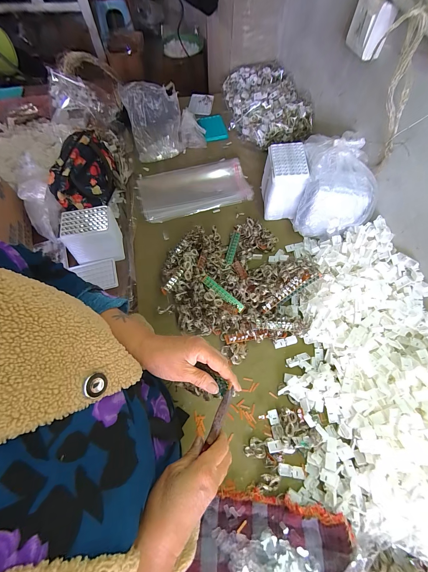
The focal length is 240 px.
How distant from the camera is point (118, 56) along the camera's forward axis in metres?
2.119

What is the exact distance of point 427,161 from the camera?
48.3 centimetres

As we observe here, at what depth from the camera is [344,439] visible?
0.470m

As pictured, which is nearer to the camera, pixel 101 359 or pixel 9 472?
pixel 9 472

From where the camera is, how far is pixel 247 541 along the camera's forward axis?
1.312 ft

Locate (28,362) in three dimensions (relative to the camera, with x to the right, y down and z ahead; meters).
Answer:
(-0.153, 0.063, 0.202)

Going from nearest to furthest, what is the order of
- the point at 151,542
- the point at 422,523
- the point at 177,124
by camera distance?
1. the point at 151,542
2. the point at 422,523
3. the point at 177,124

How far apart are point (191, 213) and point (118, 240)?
0.756 feet

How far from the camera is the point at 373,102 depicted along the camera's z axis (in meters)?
0.574

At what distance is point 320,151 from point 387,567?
0.825 meters

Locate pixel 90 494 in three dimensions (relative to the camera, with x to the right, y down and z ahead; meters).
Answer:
(-0.103, 0.174, 0.198)

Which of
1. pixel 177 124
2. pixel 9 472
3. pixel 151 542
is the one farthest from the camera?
pixel 177 124

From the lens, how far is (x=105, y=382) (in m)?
0.241

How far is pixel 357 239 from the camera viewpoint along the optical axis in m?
0.605

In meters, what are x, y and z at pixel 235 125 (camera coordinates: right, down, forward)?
(0.082, -0.577, 0.895)

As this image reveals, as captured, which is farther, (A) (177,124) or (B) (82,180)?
(A) (177,124)

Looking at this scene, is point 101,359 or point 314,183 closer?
point 101,359

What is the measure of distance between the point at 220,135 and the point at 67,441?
3.211ft

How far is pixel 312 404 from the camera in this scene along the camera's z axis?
19.51 inches

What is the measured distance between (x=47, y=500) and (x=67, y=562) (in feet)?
0.141

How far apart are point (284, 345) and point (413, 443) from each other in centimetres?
28.2

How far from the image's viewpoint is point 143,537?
0.233m

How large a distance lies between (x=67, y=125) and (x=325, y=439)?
49.36 inches
